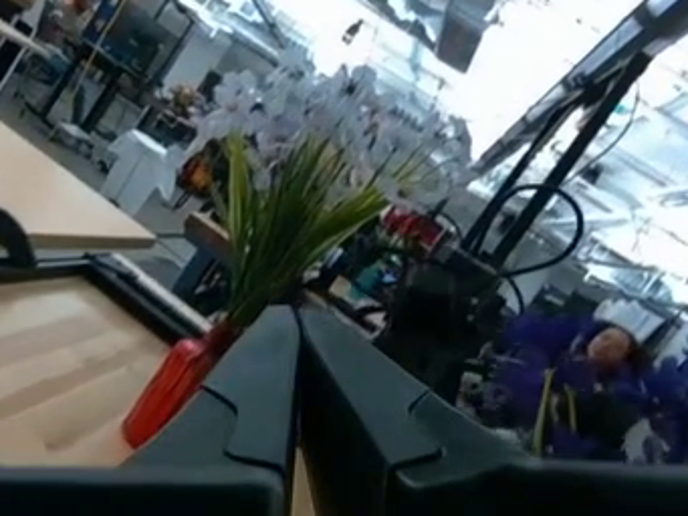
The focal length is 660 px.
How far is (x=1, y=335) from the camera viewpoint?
521 millimetres

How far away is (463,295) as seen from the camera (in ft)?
2.002

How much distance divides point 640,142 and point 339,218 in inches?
196.48

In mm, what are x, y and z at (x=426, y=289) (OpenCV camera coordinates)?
(71, 27, 605)

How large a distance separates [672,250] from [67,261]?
5.216 metres

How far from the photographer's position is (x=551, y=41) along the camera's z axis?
4.735 m

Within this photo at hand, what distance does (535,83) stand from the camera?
16.756ft

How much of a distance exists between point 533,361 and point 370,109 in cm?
24.7

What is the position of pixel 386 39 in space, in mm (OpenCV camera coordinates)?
(341, -1814, 5445)

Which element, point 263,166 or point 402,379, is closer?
point 402,379

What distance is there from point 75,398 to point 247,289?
178mm

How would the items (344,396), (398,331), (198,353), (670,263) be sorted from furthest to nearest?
1. (670,263)
2. (398,331)
3. (198,353)
4. (344,396)

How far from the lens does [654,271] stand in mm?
5076

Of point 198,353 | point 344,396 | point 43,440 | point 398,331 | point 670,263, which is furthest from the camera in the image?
point 670,263

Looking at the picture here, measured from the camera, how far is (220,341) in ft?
1.676

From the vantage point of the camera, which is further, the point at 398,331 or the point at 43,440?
the point at 398,331

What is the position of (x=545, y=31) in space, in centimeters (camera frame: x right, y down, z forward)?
(136.6, -156.2, 466.0)

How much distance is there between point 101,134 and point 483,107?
3.204 meters

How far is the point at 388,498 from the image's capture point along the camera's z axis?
0.214 feet

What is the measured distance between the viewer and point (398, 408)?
0.238ft

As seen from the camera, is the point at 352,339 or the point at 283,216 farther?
the point at 283,216

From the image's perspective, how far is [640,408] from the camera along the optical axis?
0.230 meters

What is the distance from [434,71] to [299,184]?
5.347 metres
